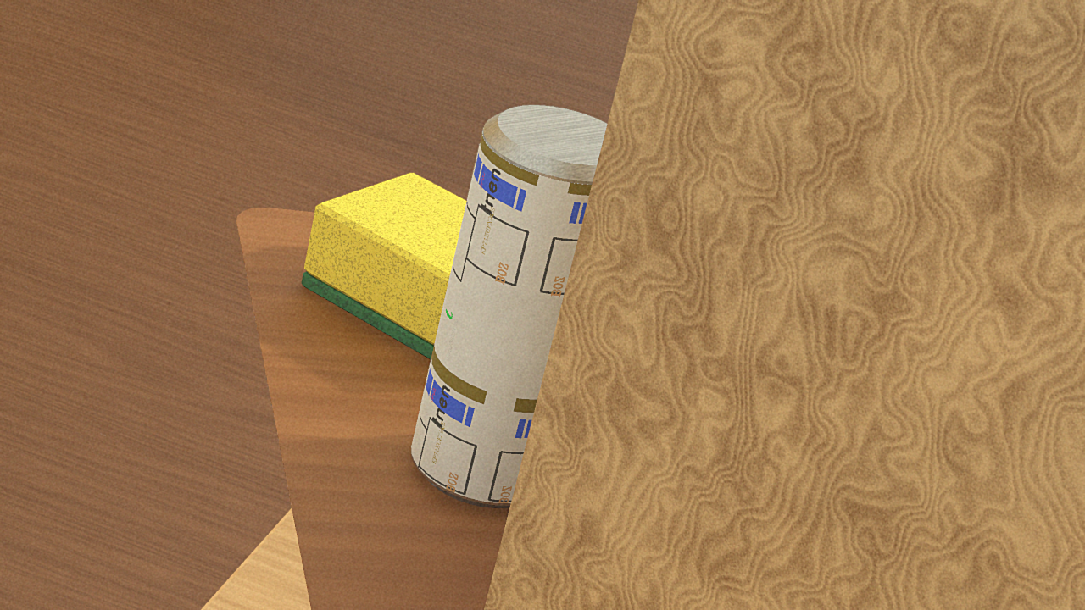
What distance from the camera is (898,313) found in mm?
505

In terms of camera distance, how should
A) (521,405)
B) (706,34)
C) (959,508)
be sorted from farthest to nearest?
(521,405) → (706,34) → (959,508)

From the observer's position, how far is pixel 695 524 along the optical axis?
566mm

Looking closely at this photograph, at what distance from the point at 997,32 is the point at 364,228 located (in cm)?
40.6

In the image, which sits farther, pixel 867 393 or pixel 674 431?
pixel 674 431

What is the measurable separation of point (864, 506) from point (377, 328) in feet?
1.170

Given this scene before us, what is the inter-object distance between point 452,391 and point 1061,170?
31.1 centimetres

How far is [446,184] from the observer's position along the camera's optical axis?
2764 mm

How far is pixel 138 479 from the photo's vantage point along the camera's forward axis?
203.1 cm

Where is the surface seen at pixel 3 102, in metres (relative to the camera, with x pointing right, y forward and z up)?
(-0.669, 2.688, 0.251)

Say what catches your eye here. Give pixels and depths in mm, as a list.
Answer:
- can [504,299]: 713 mm

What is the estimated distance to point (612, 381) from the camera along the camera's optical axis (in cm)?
58.0

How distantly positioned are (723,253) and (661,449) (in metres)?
0.060

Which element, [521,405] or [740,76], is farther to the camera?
[521,405]

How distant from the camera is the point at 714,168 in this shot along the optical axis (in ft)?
1.772

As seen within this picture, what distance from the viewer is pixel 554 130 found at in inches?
28.09

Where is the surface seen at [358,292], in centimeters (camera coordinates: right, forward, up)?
(-7.2, 84.9, 0.5)

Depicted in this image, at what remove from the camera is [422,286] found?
0.828 meters
